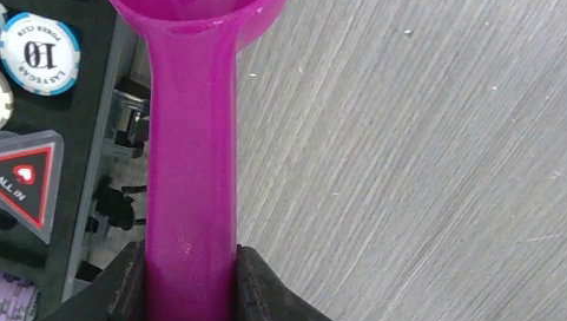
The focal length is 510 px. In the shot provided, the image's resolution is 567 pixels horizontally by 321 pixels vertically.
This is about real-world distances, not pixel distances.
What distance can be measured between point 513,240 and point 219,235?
0.814 feet

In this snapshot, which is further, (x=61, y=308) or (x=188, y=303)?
(x=188, y=303)

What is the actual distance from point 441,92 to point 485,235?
95 millimetres

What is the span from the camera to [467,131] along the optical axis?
0.289m

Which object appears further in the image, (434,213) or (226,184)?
(434,213)

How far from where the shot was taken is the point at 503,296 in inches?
13.31

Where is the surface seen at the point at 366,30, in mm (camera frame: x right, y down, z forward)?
(39, -64, 265)

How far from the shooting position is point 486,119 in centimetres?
28.6

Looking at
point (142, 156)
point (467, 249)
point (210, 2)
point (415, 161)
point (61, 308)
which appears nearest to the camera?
point (61, 308)

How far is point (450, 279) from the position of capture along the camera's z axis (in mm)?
333

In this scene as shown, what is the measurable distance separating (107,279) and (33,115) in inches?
6.32

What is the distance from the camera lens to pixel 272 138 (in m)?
0.291

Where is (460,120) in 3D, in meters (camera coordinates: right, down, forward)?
(0.090, -0.020, 0.286)

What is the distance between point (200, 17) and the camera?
0.519ft

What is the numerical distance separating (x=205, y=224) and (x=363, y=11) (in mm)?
175

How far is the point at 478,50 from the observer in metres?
0.269

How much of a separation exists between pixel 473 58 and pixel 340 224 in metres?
0.115

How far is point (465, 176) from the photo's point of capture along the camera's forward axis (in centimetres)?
30.1

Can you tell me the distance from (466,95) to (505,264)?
0.114 meters

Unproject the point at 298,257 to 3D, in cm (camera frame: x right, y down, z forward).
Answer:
(0.9, 6.2, 32.8)

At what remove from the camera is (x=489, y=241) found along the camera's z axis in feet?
1.048

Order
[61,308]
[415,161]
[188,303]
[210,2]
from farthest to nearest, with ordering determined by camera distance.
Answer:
[415,161] → [210,2] → [188,303] → [61,308]
